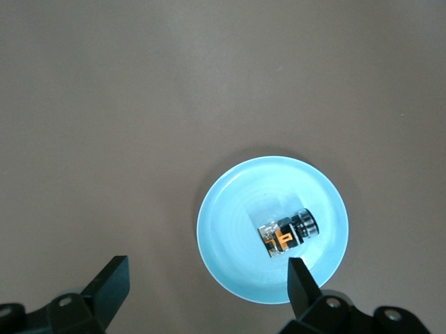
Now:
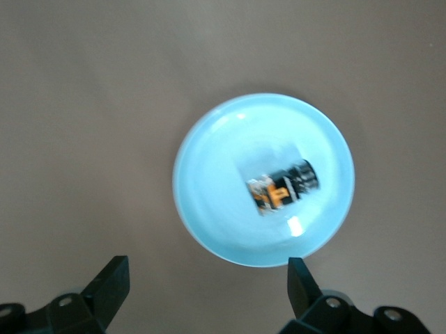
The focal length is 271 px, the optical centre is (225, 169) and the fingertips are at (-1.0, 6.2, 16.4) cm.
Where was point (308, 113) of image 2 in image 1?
[307, 169]
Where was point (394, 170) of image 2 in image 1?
[383, 216]
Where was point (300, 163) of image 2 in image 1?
[302, 211]
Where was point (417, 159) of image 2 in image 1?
[401, 207]
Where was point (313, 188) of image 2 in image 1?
[314, 233]
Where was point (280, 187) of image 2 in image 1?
[286, 232]
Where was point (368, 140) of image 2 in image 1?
[358, 191]
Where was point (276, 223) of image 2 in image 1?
[283, 264]
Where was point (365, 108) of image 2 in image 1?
[354, 165]
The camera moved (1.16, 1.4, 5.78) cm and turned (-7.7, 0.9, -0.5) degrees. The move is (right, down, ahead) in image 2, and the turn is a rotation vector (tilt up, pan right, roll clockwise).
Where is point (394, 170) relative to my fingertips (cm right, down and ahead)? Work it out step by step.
In image 1: (383, 216)
Lens distortion: small
Without the rotation = (383, 216) rotated by (7.7, -0.9, 0.5) degrees = (375, 180)
Shift in x = 375 - 394 = -19 px
Pixels from centre = 375 - 225 = 150 px
Depth = (focal length * move right - pixels from centre * move ahead) / shift = (271 * 1.16 - 150 * 5.78) / (-19) = (314.36 - 867) / (-19) = -552.64 / (-19) = 29.1 cm
Right of the camera: about 18.3 cm
Down from the camera: about 0.0 cm
Offset = (right, down, depth) - fingertips = (18.3, 0.0, 29.1) - (-1.0, 6.2, 16.4) = (19.3, -6.2, 12.7) cm
Is that point where the fingertips would close? no
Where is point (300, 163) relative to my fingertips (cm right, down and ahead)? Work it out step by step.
In image 1: (302, 211)
Lens distortion: small
Without the rotation = (302, 211) rotated by (7.7, -0.9, 0.5) degrees = (296, 175)
Shift in y = 175 - 163 = 12 px
Pixels from centre = 175 - 169 = 6 px
Depth = (focal length * move down - pixels from centre * move ahead) / shift = (271 * 1.4 - 6 * 5.78) / 12 = (379.4 - 34.68) / 12 = 344.72 / 12 = 28.7 cm
Right of the camera = (x - centre x) * depth / focal length = (300 - 225) * 28.7 / 271 = 7.9 cm
Down from the camera = (y - centre y) * depth / focal length = (163 - 169) * 28.7 / 271 = -0.6 cm
Offset = (right, down, depth) - fingertips = (7.9, -0.6, 28.7) - (-1.0, 6.2, 16.4) = (8.9, -6.8, 12.3) cm
Is that point where the fingertips would close? no
